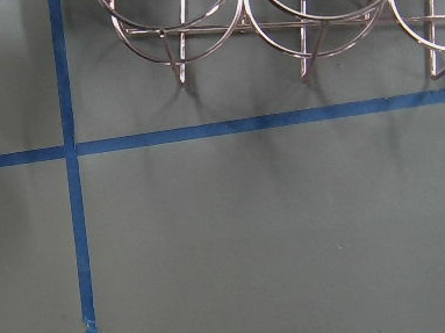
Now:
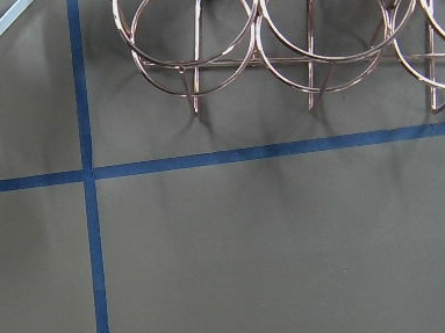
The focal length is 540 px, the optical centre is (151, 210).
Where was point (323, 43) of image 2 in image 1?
[317, 6]
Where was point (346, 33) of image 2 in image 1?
out of view
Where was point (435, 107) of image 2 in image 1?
[434, 72]
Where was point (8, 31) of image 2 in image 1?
out of view
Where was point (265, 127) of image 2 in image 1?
[255, 97]
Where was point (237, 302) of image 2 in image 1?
[228, 281]
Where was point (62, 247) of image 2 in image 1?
[44, 227]
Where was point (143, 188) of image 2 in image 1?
[128, 164]
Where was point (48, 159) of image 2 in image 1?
[28, 135]
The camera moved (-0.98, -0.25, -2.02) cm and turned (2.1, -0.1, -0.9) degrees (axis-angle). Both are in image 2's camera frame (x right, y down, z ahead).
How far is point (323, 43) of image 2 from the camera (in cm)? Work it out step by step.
Same point in image 1: (317, 6)
Lens distortion: small
Without the rotation = (317, 6) rotated by (-2.1, 0.1, 0.9) degrees = (319, 31)
Disparity in y = 31 - 43 = -12 px
Pixels from centre = 31 - 210 = -179 px
Depth = (focal length * move down - pixels from centre * move ahead) / disparity = (540 * (-0.25) - (-179) * (-2.02)) / (-12) = (-135 - 361.58) / (-12) = -496.58 / (-12) = 41.4 cm
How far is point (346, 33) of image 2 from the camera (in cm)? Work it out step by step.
Same point in image 1: out of view, so can't triangulate
Depth ≈ 41.7 cm
